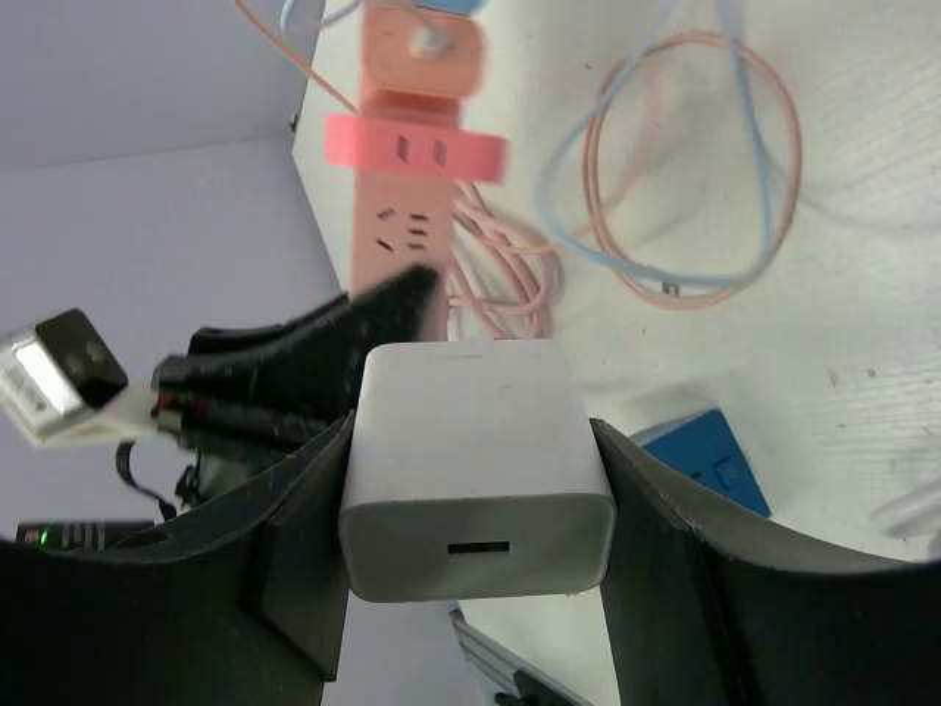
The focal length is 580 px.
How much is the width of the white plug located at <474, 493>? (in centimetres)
Roughly 5.0 centimetres.

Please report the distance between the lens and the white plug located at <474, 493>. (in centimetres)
About 10.7 centimetres from the camera.

